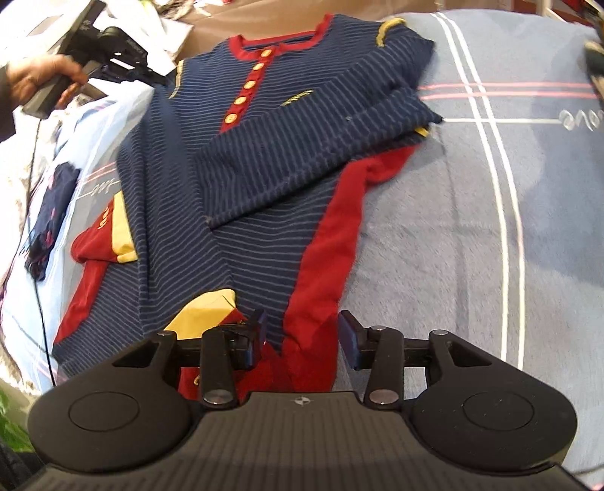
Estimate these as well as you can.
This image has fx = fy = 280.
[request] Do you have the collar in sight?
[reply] yes
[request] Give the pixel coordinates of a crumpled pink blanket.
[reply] not in this picture
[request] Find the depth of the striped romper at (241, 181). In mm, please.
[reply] 220
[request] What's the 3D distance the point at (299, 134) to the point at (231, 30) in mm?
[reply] 947
